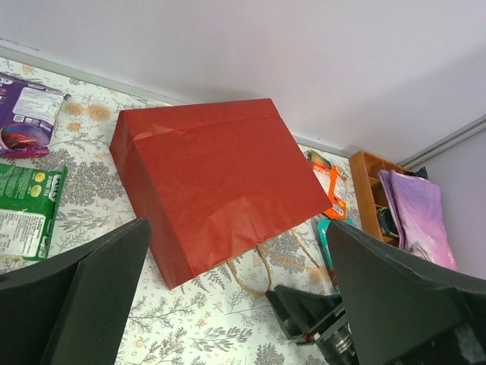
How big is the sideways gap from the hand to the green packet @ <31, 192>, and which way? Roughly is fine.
29 centimetres left, approximately.
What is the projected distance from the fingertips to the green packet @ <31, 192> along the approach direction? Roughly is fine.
18 centimetres ahead.
